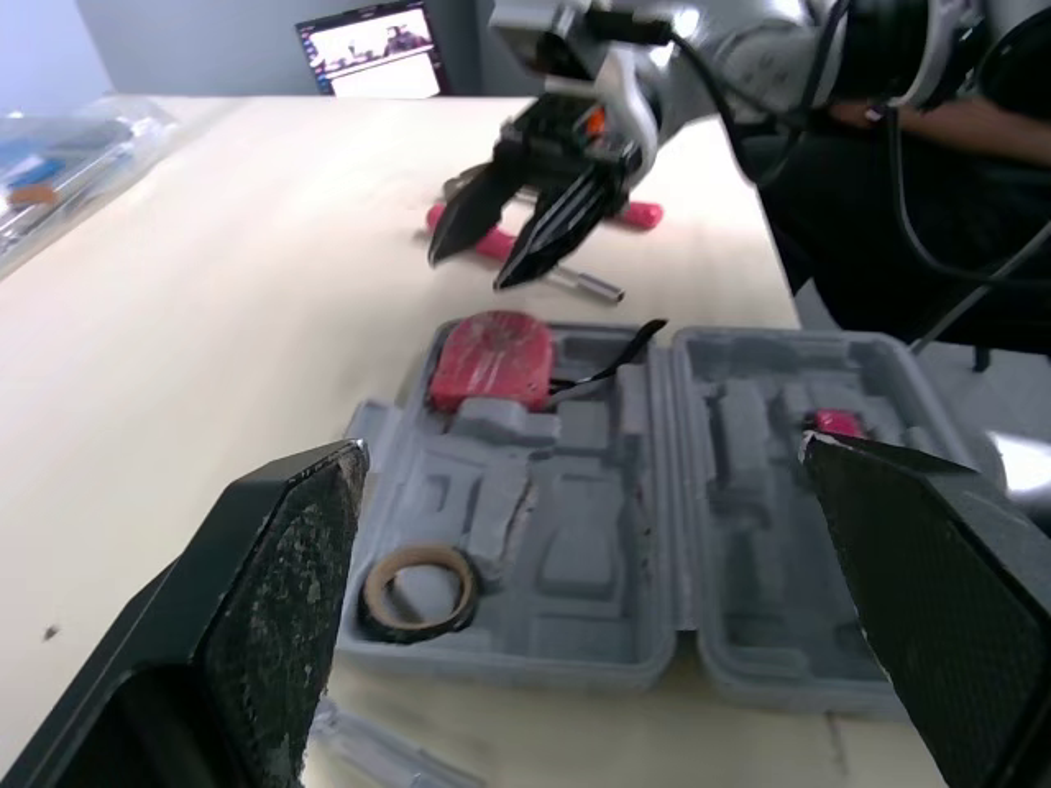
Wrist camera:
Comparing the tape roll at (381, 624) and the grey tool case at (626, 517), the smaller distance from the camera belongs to the tape roll.
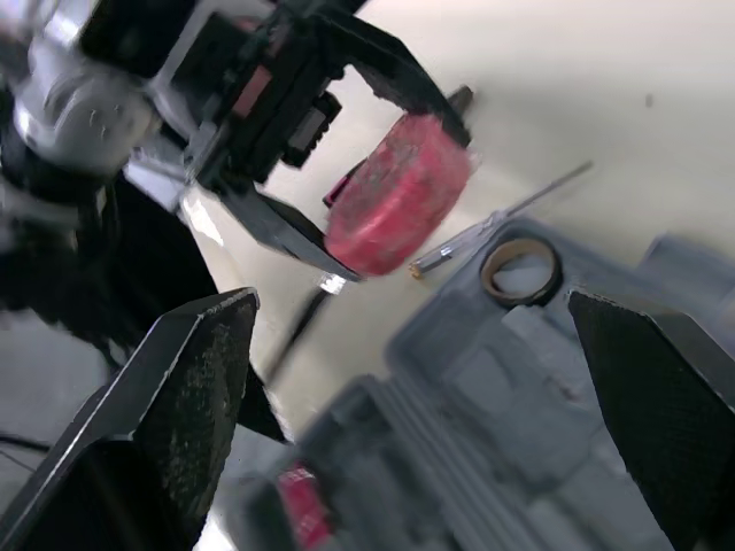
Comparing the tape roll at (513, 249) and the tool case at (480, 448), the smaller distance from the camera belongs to the tool case.
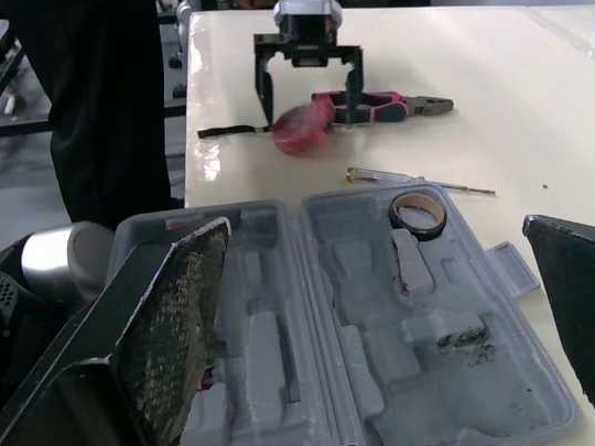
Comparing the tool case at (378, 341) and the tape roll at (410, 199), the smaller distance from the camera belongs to the tool case.
